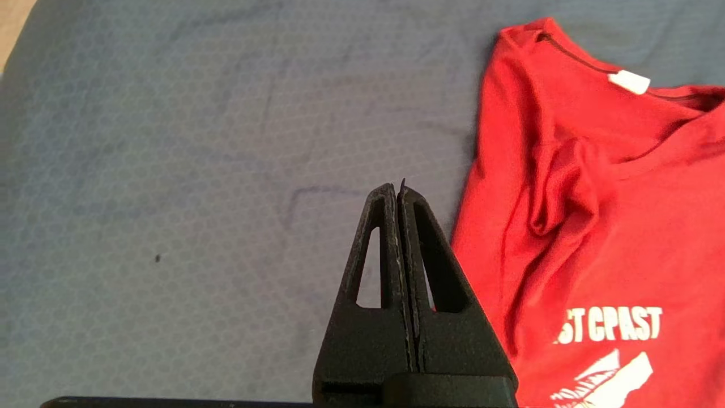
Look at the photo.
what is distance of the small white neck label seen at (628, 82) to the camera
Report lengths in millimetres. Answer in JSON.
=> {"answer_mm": 308}
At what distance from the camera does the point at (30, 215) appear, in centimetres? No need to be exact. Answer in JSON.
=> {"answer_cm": 20}
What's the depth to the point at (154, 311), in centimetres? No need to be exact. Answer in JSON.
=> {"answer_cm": 21}
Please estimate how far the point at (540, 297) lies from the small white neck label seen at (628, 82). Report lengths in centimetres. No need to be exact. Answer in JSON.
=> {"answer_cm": 20}
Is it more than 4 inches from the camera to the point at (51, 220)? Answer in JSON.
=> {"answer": true}
